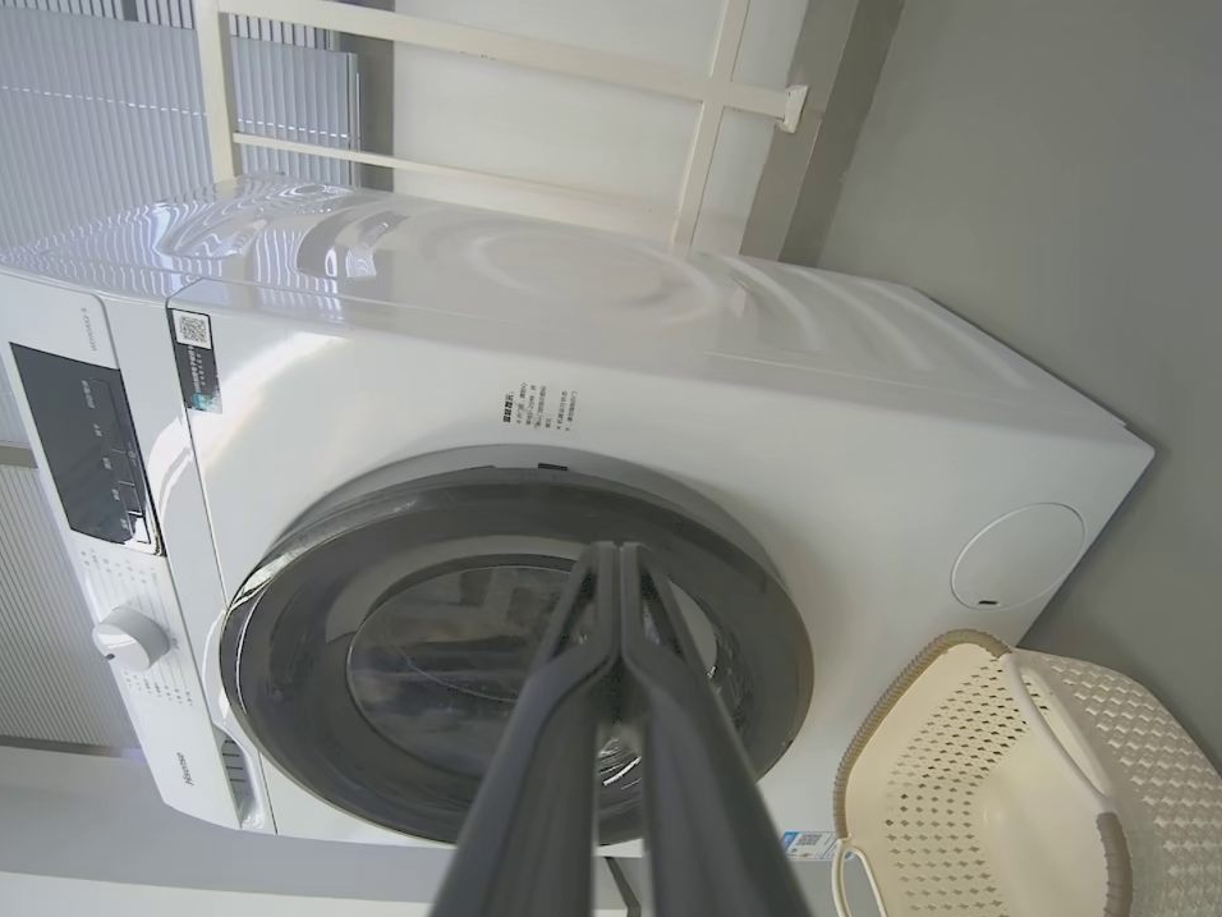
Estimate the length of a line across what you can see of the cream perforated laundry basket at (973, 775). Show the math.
Actual size ≈ 27.9 cm
Endpoints: (839, 775), (1217, 775)
Size in pixels = 1217 - 839 = 378 px
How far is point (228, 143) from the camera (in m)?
0.884
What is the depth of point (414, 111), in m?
0.952
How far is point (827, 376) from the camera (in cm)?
41.7
